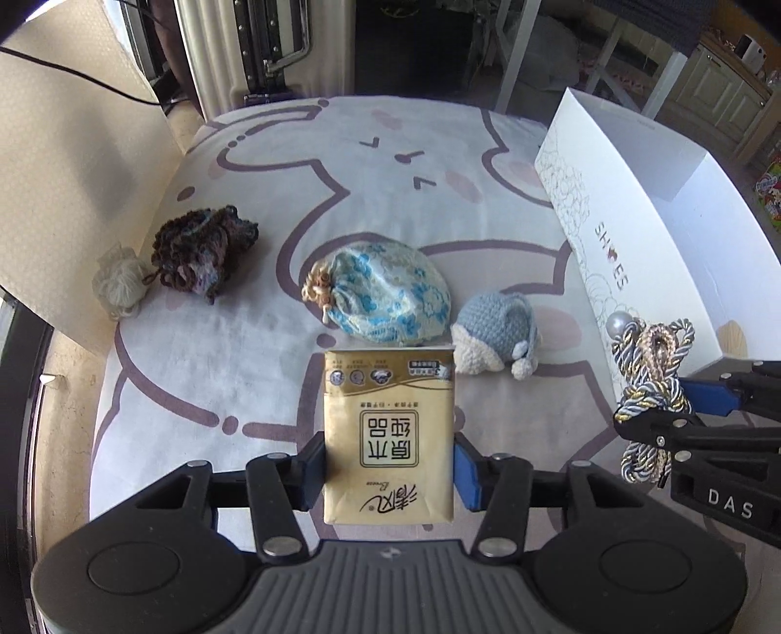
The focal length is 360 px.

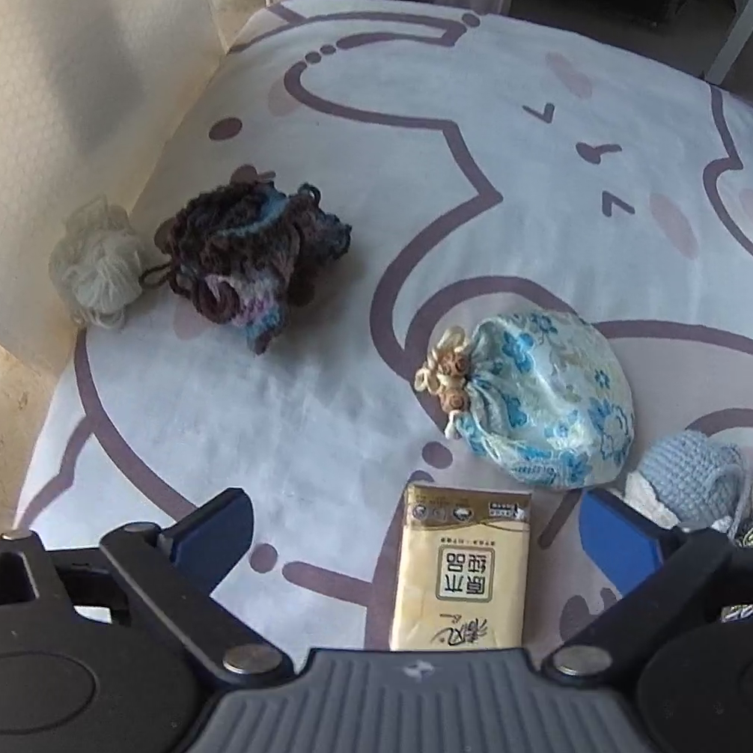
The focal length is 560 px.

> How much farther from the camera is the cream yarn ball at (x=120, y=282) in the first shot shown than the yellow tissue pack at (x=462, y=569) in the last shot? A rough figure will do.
4 cm
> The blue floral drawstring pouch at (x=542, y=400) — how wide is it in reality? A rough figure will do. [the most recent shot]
10 cm
